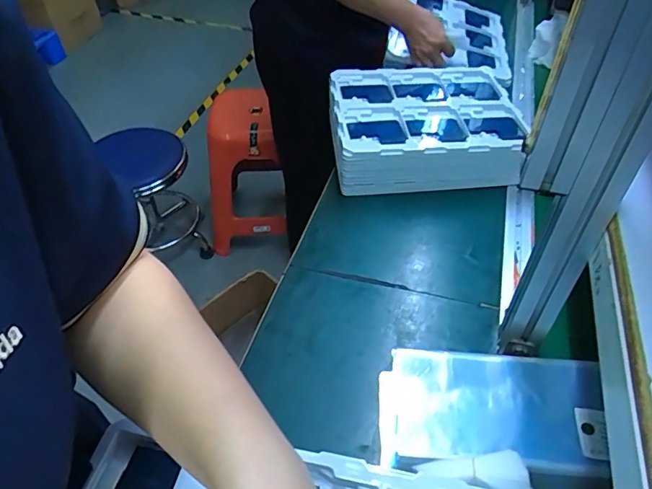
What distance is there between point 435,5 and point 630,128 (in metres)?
0.971

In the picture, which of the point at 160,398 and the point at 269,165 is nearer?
the point at 160,398

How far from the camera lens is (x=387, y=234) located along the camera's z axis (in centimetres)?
72.0

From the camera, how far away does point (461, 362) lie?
53.1 centimetres

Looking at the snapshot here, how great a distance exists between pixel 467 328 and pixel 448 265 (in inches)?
3.92

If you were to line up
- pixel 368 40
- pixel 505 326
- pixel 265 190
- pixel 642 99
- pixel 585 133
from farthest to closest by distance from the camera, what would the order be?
pixel 265 190 → pixel 368 40 → pixel 505 326 → pixel 585 133 → pixel 642 99

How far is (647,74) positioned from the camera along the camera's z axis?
0.332 metres

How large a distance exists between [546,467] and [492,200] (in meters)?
0.438

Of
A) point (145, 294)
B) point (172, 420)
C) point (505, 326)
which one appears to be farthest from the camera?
point (505, 326)

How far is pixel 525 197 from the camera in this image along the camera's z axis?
75.4cm

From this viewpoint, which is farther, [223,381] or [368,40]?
[368,40]

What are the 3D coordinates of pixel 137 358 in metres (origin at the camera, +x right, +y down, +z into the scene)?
(-0.108, 0.065, 0.274)

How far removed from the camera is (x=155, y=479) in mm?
346

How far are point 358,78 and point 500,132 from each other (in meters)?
0.289

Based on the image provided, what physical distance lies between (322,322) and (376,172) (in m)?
0.273

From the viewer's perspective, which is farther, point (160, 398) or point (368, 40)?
point (368, 40)

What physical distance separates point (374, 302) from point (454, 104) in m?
0.439

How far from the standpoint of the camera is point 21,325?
0.632ft

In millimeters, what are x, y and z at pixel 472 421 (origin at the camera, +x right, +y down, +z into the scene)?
(150, 181, 489)

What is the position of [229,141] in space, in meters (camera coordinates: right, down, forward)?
(-0.282, -0.301, 1.401)

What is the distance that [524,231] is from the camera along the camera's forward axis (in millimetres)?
740

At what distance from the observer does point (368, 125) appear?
80.8 cm

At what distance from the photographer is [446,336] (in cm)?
59.2
